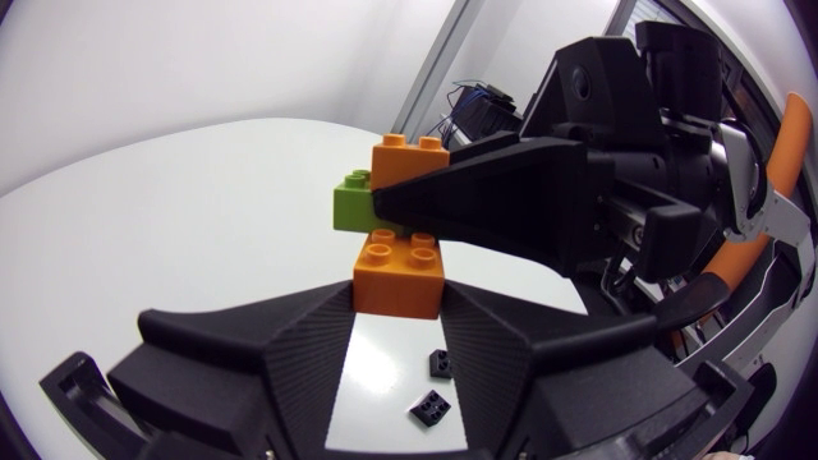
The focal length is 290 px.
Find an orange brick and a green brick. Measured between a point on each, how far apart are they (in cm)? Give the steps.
Orange brick: pixel (399, 263), depth ≈ 9.8 cm
Green brick: pixel (353, 210), depth ≈ 12.0 cm
Difference across the image ≈ 2.6 cm
Depth difference = 12.0 - 9.8 = 2.2 cm
Straight-line distance = √(difference across the image² + depth difference²) = √(2.6² + 2.2²) = 3.4 cm
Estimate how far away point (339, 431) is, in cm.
22.1
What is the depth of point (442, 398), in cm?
29.2
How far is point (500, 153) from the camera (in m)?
0.096
